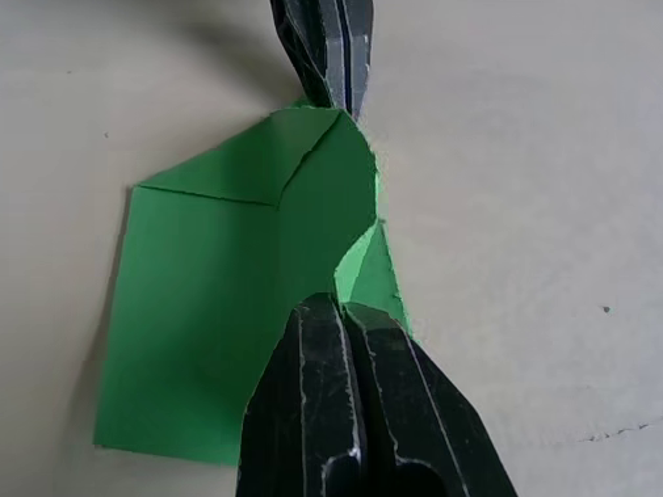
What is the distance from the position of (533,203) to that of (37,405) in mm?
160

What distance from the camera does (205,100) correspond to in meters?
0.18

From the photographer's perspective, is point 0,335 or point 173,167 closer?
point 0,335

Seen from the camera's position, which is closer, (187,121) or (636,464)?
(636,464)

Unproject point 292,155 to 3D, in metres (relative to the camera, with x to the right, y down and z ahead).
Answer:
(-0.012, -0.028, 0.153)

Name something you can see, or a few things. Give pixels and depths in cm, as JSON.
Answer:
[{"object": "sheet", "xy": [227, 283], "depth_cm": 13.4}]

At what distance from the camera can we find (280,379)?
68 mm

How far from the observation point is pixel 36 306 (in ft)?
0.39

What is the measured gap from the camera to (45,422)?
0.10 metres

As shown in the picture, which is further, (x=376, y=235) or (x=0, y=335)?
(x=376, y=235)

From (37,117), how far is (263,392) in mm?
135

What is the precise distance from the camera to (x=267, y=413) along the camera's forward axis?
64 millimetres

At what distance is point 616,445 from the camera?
13.0cm

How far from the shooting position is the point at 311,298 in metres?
0.09

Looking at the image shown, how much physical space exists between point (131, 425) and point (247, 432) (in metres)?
0.06

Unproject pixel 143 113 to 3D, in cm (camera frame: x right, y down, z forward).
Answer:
(-6.2, -4.5, 16.7)

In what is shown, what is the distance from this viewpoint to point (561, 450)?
0.12m
